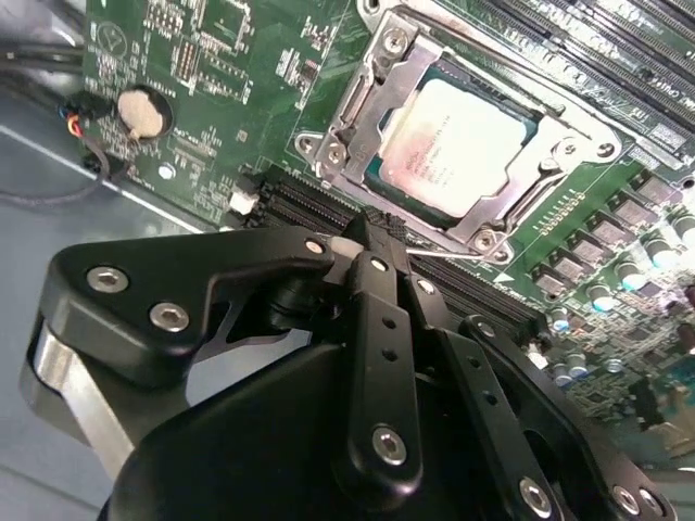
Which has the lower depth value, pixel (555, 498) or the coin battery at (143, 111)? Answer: Pixel (555, 498)
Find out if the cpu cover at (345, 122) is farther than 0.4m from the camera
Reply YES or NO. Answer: NO
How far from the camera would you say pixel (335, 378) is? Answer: 8.0cm
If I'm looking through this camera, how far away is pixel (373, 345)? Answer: 8.2cm
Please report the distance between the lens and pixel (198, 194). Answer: 20.1cm
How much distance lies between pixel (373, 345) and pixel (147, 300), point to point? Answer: 4.1cm
